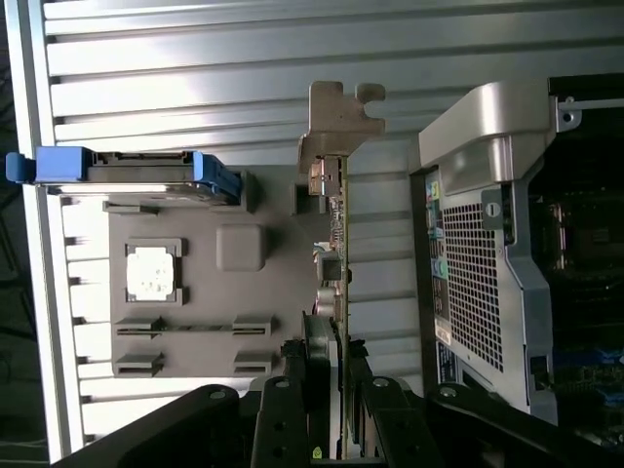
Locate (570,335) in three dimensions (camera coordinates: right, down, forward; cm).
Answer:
(25.0, 9.4, 36.6)

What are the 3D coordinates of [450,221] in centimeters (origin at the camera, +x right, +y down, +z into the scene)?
(11.5, -1.4, 31.4)

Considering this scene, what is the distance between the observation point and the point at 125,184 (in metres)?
0.227

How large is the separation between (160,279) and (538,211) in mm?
366

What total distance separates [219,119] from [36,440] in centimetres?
147.4

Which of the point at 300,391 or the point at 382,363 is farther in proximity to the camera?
the point at 382,363

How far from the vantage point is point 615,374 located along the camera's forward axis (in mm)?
372

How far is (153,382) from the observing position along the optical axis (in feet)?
1.274

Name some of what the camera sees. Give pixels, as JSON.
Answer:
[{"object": "thin dark-green gpu", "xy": [340, 244]}]

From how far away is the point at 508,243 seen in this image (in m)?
0.232

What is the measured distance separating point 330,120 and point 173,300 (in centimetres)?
29.1

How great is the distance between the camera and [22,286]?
4.188ft

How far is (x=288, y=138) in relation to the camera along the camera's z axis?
0.383 meters

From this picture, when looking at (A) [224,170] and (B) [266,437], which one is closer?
(B) [266,437]

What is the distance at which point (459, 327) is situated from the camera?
31.0 centimetres

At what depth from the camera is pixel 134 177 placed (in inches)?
8.90

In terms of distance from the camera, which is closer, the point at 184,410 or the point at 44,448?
the point at 184,410

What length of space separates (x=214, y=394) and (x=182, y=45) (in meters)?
0.380
